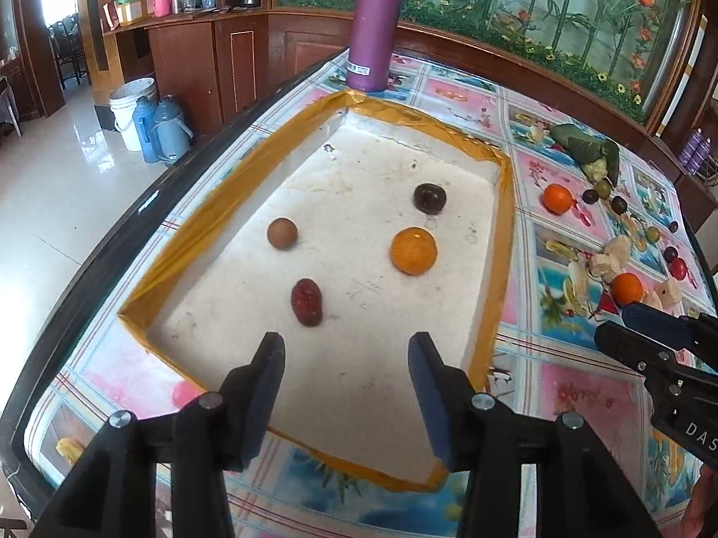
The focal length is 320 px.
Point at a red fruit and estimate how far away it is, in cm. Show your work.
Position in the image: (305, 299)
Opposite edges: (305, 278), (307, 326)
Span in pixels = √((307 − 305)² + (326 − 278)²) = 48 px
Actual span ≈ 2.9 cm
Distance from the camera = focal length × actual span ÷ span in pixels = 320 × 2.9 ÷ 48 = 19.3 cm
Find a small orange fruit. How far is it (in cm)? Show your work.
Position in the image: (414, 253)
Opposite edges: (408, 274), (419, 228)
Span in pixels = √((419 − 408)² + (274 − 228)²) = 47 px
Actual span ≈ 3.2 cm
Distance from the camera = focal length × actual span ÷ span in pixels = 320 × 3.2 ÷ 47 = 21.8 cm
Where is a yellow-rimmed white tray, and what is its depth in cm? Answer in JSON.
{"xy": [342, 168], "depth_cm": 28.1}
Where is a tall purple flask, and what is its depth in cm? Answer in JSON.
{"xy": [365, 68], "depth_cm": 38.6}
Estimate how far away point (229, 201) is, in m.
0.20
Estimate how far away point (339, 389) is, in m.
0.17
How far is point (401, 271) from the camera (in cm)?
22.1
